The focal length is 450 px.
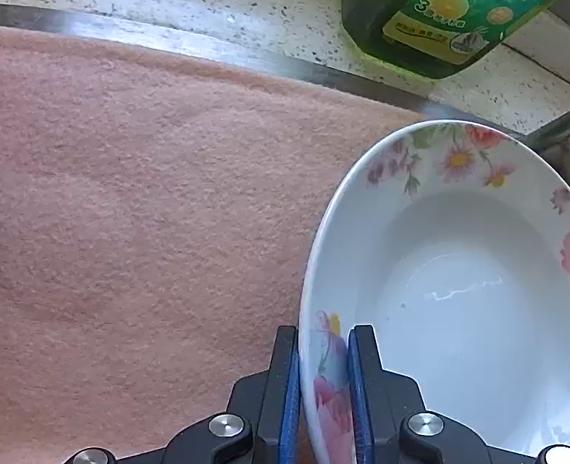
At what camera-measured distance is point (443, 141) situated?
15.7cm

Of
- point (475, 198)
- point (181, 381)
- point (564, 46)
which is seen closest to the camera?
point (181, 381)

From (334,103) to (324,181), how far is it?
1.50 inches

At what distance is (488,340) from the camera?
0.169 meters

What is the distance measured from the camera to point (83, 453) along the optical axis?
68 millimetres

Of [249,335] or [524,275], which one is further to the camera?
[524,275]

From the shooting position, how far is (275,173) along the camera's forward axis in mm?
159

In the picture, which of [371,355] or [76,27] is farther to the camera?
[76,27]

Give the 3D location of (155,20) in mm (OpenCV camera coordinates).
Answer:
(-66, -104, 197)

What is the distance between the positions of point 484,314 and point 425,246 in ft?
0.137

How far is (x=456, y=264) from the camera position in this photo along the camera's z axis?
0.173 metres

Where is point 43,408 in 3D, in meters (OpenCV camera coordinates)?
(-0.070, 0.050, 0.106)

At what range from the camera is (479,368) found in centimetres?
16.3

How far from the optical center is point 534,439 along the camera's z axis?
158mm

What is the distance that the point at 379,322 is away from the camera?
0.502 feet

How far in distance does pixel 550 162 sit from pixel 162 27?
0.224m

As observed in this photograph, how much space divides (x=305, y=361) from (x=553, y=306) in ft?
0.465

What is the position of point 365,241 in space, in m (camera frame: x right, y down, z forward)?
(0.026, 0.003, 0.143)

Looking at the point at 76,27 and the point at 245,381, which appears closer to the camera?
the point at 245,381

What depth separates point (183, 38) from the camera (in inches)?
7.80

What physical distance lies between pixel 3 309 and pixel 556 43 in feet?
1.363

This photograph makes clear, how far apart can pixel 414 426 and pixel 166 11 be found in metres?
0.212

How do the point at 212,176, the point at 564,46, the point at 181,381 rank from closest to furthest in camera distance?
1. the point at 181,381
2. the point at 212,176
3. the point at 564,46
